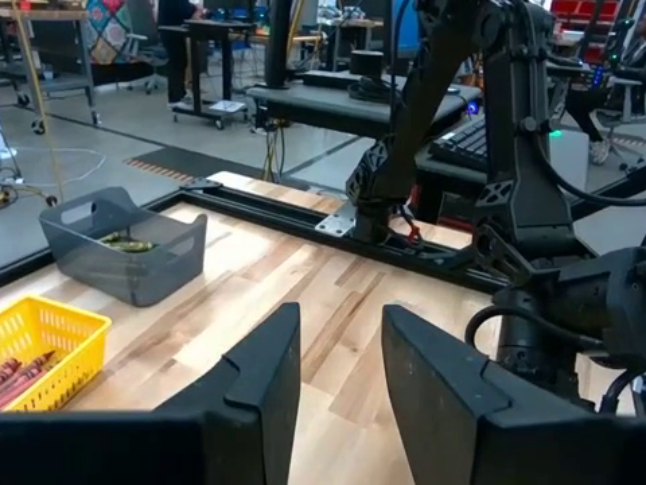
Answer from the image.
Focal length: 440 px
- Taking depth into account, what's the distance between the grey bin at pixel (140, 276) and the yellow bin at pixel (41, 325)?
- 4.5in
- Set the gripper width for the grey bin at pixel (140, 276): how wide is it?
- 8.4in
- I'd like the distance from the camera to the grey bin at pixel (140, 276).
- 20.4in
